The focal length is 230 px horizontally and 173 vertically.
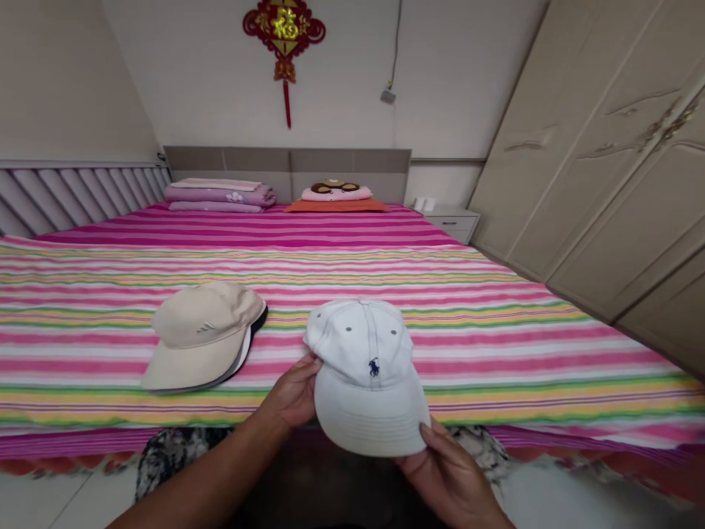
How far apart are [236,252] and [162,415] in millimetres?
708

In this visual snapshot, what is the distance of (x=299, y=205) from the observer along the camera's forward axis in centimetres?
160.5

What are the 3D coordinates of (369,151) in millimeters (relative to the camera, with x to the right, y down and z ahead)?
(137, -1242, 1956)

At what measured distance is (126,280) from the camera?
0.662 meters

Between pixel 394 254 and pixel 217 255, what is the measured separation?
709 millimetres

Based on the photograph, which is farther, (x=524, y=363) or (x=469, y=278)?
(x=469, y=278)

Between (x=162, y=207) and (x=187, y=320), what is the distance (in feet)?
6.203

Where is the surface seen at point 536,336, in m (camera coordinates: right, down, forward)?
(0.401, 0.209, 0.540)

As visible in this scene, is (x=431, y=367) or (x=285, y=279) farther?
(x=285, y=279)

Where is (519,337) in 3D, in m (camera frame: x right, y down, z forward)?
(0.360, 0.211, 0.530)

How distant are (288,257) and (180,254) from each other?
438mm

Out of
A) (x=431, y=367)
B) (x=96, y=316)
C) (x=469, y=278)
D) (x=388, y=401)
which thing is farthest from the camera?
(x=469, y=278)

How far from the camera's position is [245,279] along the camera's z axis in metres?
0.678

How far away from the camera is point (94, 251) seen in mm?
876

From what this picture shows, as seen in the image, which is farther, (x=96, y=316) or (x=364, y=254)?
(x=364, y=254)

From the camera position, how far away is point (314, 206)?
1605 mm

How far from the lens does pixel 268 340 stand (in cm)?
46.9

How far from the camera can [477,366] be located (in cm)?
45.9

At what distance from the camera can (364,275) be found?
0.758 m

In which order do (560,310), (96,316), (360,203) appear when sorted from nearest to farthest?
(96,316) → (560,310) → (360,203)

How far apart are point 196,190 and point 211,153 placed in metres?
0.524

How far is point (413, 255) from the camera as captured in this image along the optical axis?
3.088ft

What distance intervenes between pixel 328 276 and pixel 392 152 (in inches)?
70.48
